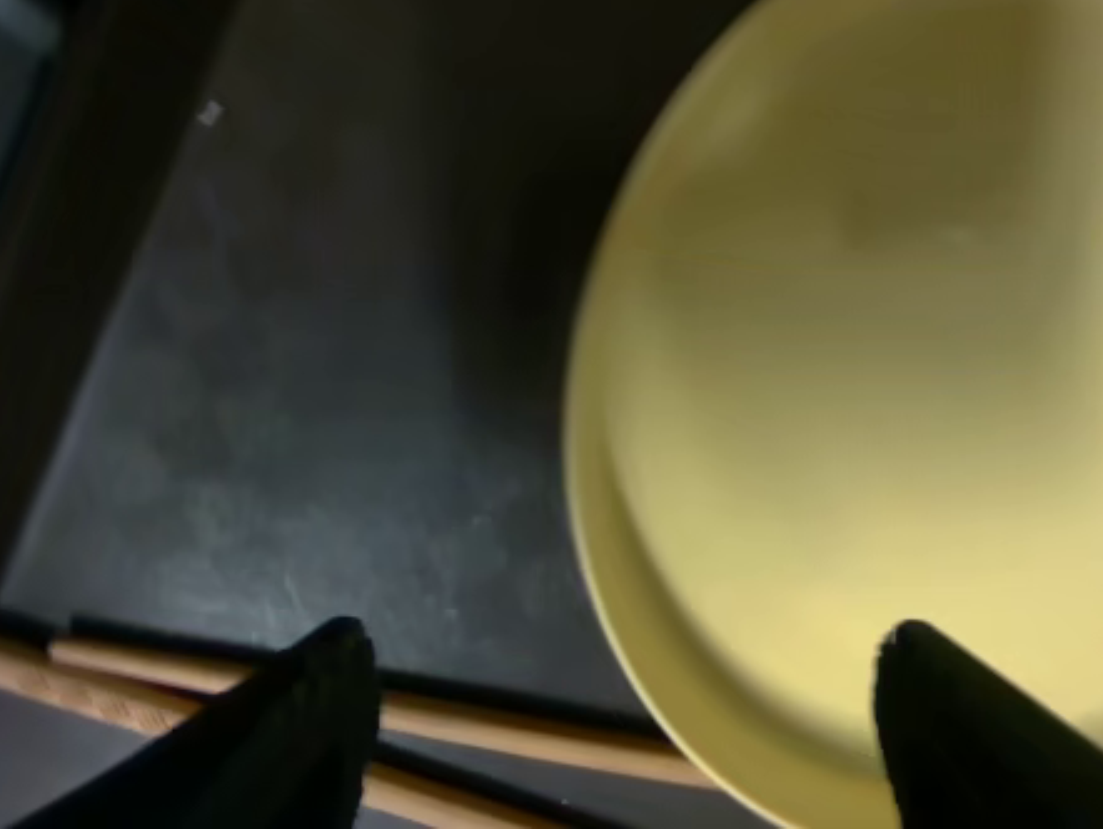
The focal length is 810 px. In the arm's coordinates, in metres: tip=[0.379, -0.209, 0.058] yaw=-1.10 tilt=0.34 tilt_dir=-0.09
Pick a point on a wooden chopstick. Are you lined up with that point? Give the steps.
Wooden chopstick: pixel (430, 717)
Where the gripper would land: (564, 535)
Error right in the image ≈ -0.024 m
Error up in the image ≈ -0.044 m
Image right, in the arm's axes = (cos(yaw), sin(yaw)) = (cos(-1.10), sin(-1.10)) = (0.454, -0.891)
Image up, in the arm's axes = (-sin(yaw), cos(yaw)) = (0.891, 0.454)
Move = error right × image right + error up × image up = -0.024 × (0.454, -0.891) + (-0.044) × (0.891, 0.454) = (-0.050, 0.001) m
Target = tip + move = (0.379, -0.209) + (-0.050, 0.001) = (0.329, -0.208) m
Distance to move = √((-0.050)² + 0.001²) = 0.050 m
Lined up (within 0.02 m)? 0.050 ≥ 0.02, so no
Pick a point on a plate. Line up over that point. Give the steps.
Plate: pixel (991, 383)
Where the gripper would land: (564, 535)
Error right in the image ≈ 0.089 m
Error up in the image ≈ 0.022 m
Image right, in the arm's axes = (cos(yaw), sin(yaw)) = (cos(-1.10), sin(-1.10)) = (0.454, -0.891)
Image up, in the arm's axes = (-sin(yaw), cos(yaw)) = (0.891, 0.454)
Move = error right × image right + error up × image up = 0.089 × (0.454, -0.891) + 0.022 × (0.891, 0.454) = (0.060, -0.069) m
Target = tip + move = (0.379, -0.209) + (0.060, -0.069) = (0.439, -0.278) m
Distance to move = √(0.060² + (-0.069)²) = 0.091 m
Lined up before moving (within 0.02 m)? 0.091 ≥ 0.02, so no
